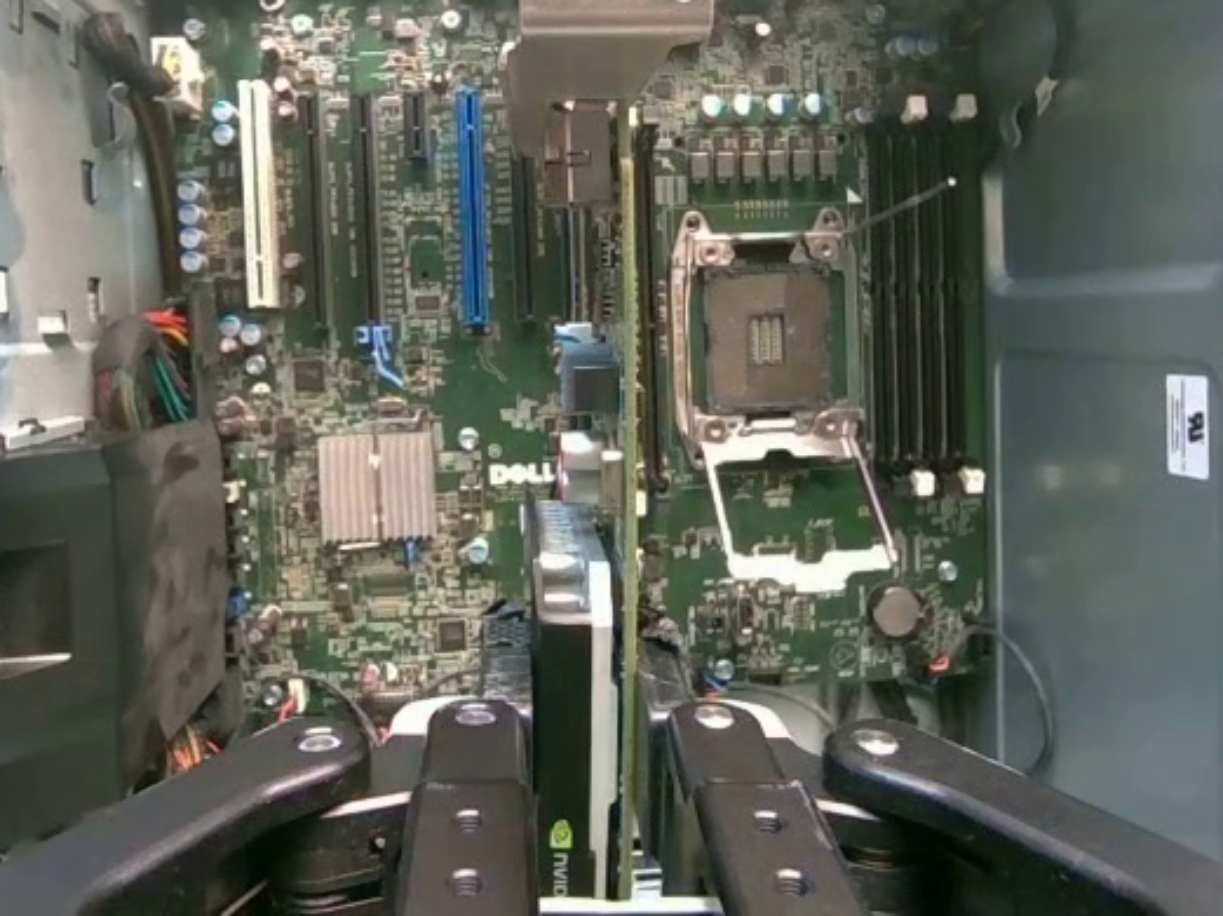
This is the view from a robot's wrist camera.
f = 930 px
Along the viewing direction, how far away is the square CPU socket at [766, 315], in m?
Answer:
Estimated at 0.372 meters.
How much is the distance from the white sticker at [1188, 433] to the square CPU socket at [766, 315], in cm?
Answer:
Just about 14.8 centimeters.
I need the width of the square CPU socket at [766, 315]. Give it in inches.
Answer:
I'd estimate 2.0 inches.
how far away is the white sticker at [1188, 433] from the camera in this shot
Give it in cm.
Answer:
About 26.9 centimeters.
